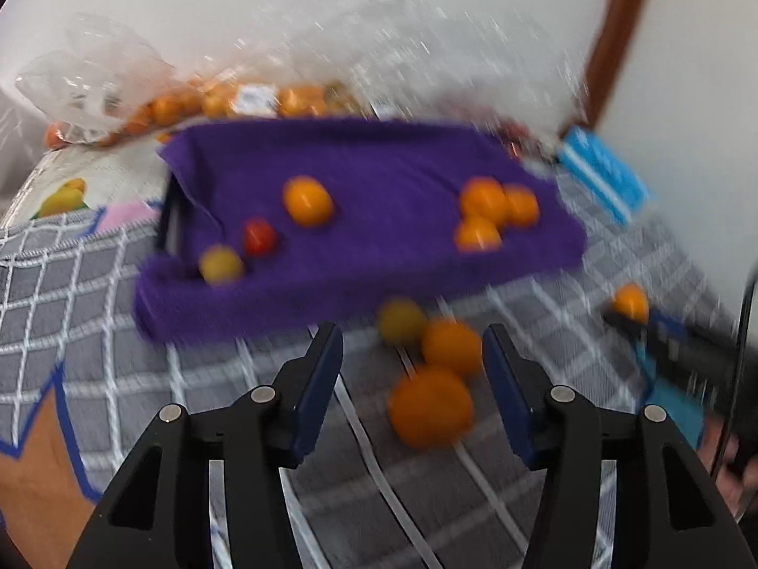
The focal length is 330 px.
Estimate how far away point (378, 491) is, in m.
0.116
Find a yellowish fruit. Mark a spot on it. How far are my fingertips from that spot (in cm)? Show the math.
Where the fingertips would meet: pixel (412, 333), depth ≈ 13.1 cm
Yellowish fruit: pixel (401, 321), depth ≈ 17.2 cm
Ahead = object depth − fingertip depth = 17.2 − 13.1 = 4.1 cm
Right of the fingertips ≈ -0.6 cm
Down from the fingertips ≈ 0.4 cm
Total distance = √(ahead² + right² + down²) = √(4.1² + (-0.6)² + 0.4²) = 4.2 cm
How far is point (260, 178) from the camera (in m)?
0.259
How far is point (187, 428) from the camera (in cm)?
5.7
